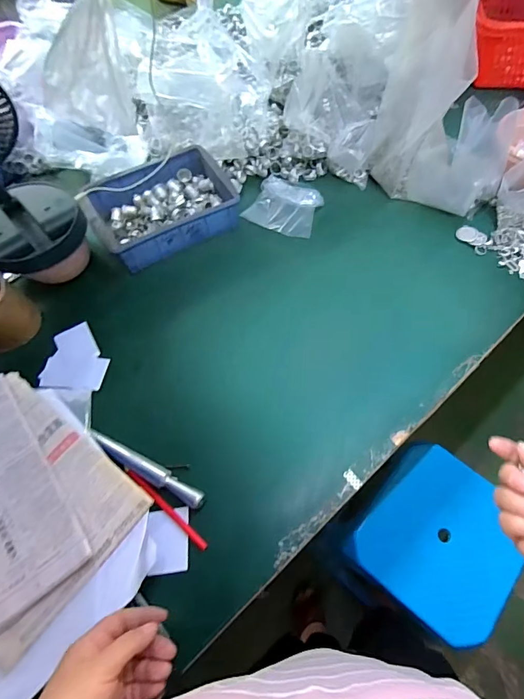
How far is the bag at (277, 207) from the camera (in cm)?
75.3
